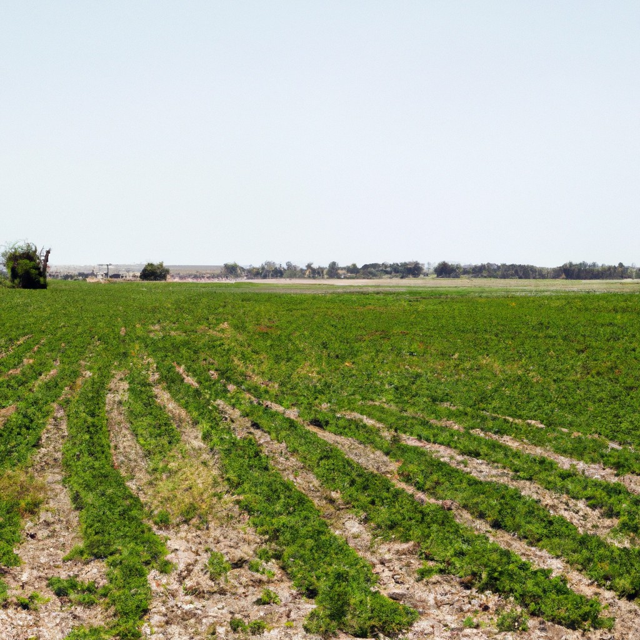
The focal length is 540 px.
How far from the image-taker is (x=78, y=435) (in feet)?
77.0

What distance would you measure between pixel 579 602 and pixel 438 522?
15.4 feet

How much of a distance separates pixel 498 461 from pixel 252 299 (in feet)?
193

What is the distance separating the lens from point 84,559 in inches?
589

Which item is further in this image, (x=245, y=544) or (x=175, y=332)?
(x=175, y=332)

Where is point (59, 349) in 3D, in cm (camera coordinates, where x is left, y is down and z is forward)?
(1977, 220, 4094)

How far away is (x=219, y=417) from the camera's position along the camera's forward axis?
27.4 meters

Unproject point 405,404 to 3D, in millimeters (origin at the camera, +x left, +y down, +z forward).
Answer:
(-4751, 4681, 29875)

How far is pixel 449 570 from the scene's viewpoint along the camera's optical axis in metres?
14.5

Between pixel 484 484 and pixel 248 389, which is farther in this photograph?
pixel 248 389

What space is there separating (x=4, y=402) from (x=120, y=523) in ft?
49.9

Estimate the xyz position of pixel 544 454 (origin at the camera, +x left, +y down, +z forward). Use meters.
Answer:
(-9.37, 5.60, 22.59)

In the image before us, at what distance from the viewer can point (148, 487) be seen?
19.8 meters

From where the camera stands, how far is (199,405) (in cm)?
2877

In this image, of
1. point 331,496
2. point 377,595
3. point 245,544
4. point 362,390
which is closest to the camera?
point 377,595

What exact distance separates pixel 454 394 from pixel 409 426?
6.44m

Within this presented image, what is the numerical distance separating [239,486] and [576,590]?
11.2 meters

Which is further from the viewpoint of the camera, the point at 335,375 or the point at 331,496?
the point at 335,375

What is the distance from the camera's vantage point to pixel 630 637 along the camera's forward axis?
472 inches

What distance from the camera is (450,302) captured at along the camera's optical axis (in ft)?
226

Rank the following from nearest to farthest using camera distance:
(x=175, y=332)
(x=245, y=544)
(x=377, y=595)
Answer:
(x=377, y=595), (x=245, y=544), (x=175, y=332)

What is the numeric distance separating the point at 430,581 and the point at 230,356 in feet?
94.2

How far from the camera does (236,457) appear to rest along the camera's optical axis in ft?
72.4
